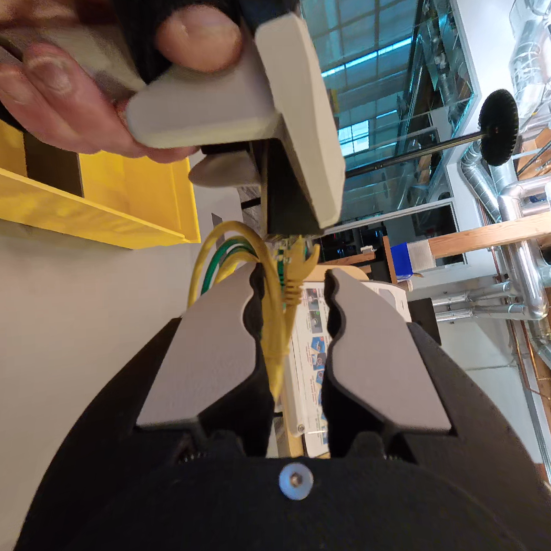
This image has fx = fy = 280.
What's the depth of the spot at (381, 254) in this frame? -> Roughly 72.0 inches.
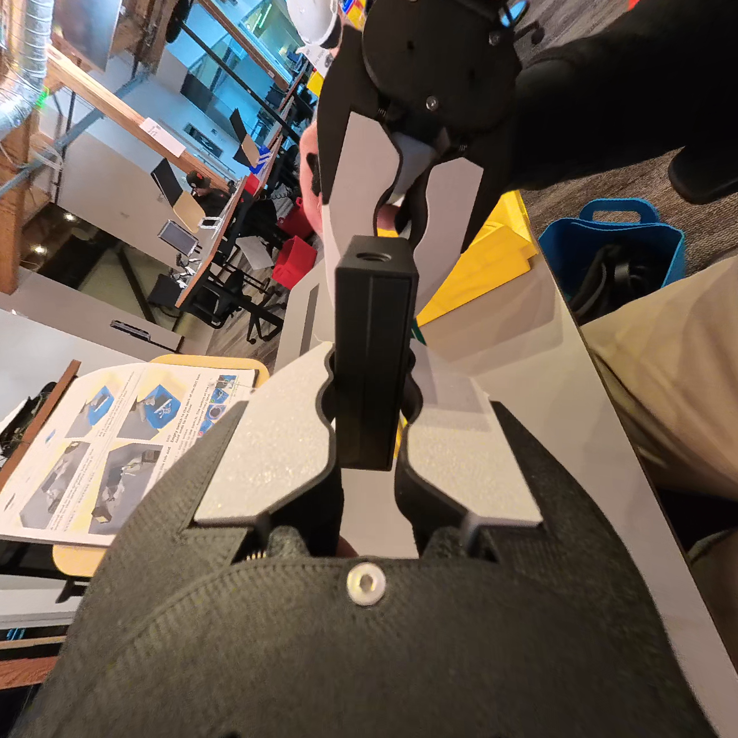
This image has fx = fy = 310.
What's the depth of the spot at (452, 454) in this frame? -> Roughly 3.0 inches.
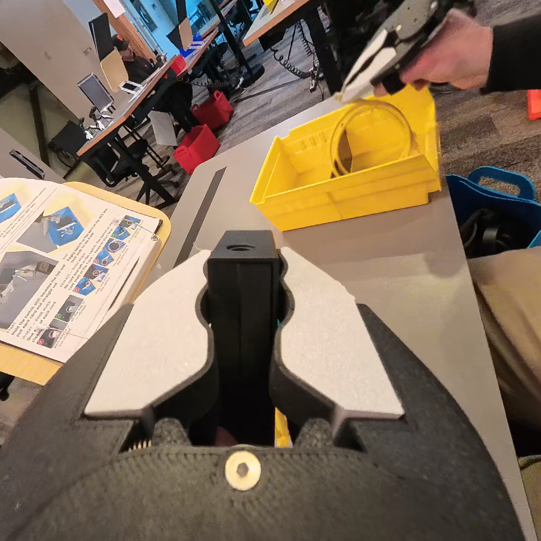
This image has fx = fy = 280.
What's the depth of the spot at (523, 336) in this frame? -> Roughly 13.5 inches.
